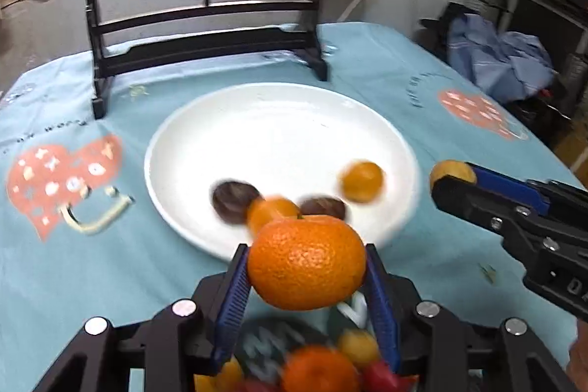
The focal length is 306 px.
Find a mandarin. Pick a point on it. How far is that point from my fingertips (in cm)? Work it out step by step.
Where the fingertips would meet: at (304, 252), depth ~ 13.1 cm
Mandarin: at (306, 264), depth ~ 10.1 cm
Ahead = object depth - fingertip depth = 10.1 - 13.1 = -3.0 cm
Right of the fingertips ~ 0.1 cm
Down from the fingertips ~ -0.3 cm
Distance = sqrt(ahead**2 + right**2 + down**2) = sqrt((-3.0)**2 + 0.1**2 + (-0.3)**2) = 3.0 cm
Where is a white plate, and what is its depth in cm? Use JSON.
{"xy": [186, 136], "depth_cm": 30.4}
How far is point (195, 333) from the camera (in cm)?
6.8
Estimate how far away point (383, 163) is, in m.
0.315
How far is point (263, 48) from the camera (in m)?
0.463
